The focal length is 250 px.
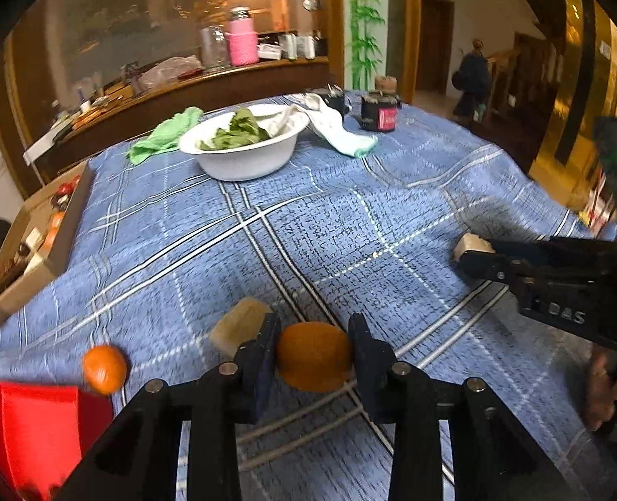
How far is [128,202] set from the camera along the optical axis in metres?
0.263

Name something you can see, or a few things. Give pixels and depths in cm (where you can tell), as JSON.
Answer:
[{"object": "red box", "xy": [36, 425]}, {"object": "smaller orange", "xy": [104, 368]}, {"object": "cardboard box", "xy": [36, 248]}, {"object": "tan fruit", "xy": [239, 326], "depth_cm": 12.7}, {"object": "green cloth", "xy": [165, 134], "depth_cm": 36.0}, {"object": "blue checked tablecloth", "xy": [315, 233], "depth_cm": 19.3}]

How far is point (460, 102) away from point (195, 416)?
309.1 centimetres

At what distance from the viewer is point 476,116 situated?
6.817 feet

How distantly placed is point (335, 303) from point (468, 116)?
2970 mm

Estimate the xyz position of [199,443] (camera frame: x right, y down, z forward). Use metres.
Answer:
(-0.026, 0.045, 0.042)

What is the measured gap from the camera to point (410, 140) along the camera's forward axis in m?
0.328

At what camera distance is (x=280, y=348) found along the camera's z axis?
0.336 ft

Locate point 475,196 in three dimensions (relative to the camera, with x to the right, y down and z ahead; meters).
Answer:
(0.151, -0.050, 0.190)

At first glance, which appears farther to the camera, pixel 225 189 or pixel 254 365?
pixel 225 189

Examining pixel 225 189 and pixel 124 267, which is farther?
pixel 225 189

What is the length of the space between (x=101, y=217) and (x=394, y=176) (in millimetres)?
371

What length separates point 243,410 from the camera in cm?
6.0

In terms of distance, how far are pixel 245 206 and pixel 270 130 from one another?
12.4 centimetres

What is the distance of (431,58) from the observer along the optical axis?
283.9 centimetres

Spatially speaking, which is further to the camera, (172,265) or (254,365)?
(172,265)

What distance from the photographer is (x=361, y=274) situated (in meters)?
0.176

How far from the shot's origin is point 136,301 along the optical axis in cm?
16.2
